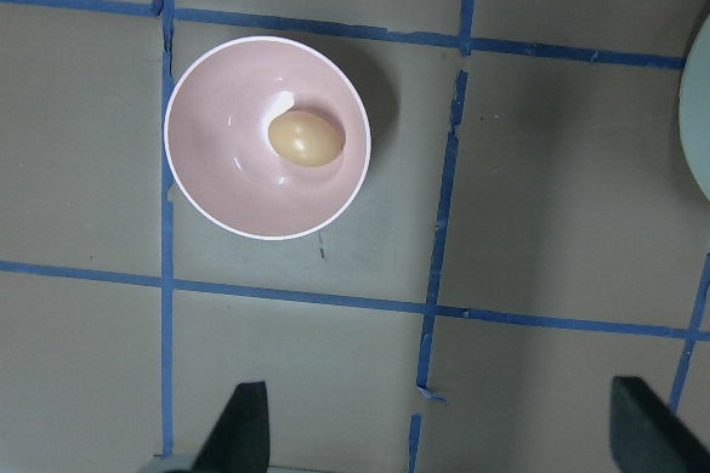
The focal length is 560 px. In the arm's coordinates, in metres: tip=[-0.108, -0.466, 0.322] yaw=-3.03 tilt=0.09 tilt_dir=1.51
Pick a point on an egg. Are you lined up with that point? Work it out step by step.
Egg: at (304, 137)
Going straight down, the gripper lands at: (414, 181)
Gap right in the picture: about -0.087 m
Gap up in the picture: about 0.044 m
Picture right, in the arm's axes = (cos(yaw), sin(yaw)) = (cos(-3.03), sin(-3.03)) = (-0.994, -0.111)
Picture up, in the arm's axes = (-sin(yaw), cos(yaw)) = (0.111, -0.994)
Move = gap right * picture right + gap up * picture up = -0.087 * (-0.994, -0.111) + 0.044 * (0.111, -0.994) = (0.091, -0.034) m
New position = tip + move = (-0.108, -0.466) + (0.091, -0.034) = (-0.017, -0.500) m
Distance to move = sqrt(0.091^2 + (-0.034)^2) = 0.097 m
Lined up (within 0.02 m)? 0.097 >= 0.02, so no
